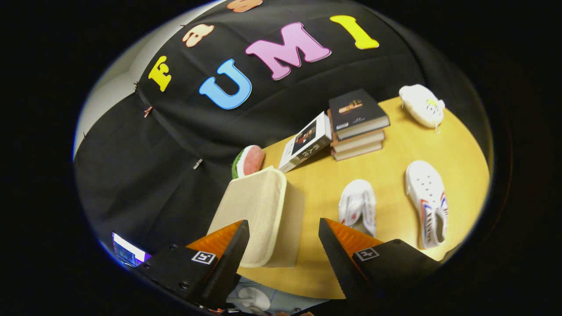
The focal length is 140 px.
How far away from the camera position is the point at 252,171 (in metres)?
0.669

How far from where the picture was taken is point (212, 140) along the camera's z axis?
1.001 m

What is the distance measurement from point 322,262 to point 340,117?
0.483 m

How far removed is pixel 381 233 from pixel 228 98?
3.207ft

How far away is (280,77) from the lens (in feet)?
2.017

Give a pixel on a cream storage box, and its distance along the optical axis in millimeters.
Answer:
[259,214], 259 millimeters

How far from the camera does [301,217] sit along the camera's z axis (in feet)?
1.226

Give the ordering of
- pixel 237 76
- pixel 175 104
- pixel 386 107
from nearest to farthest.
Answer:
pixel 386 107
pixel 237 76
pixel 175 104

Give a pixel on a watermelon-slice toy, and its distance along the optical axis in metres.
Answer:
[248, 161], 0.677 metres

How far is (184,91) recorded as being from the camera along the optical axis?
0.689 meters

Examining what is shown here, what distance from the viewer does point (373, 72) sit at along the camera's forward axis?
48.5cm

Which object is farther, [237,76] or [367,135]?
[237,76]

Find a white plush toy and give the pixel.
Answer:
[422, 105]

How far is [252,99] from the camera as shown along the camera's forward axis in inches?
28.89

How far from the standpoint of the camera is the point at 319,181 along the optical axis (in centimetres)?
45.7

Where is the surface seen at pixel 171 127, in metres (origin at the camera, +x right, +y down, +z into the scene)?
(-0.972, -0.362, 0.918)

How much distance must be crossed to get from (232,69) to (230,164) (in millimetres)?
842

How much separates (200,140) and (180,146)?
0.768 feet

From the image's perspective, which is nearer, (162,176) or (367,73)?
(367,73)

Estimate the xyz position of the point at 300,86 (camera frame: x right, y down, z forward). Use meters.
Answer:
(0.080, -0.459, 0.642)

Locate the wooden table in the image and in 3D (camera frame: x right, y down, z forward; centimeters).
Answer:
[395, 154], at (32.7, -3.2, 33.5)
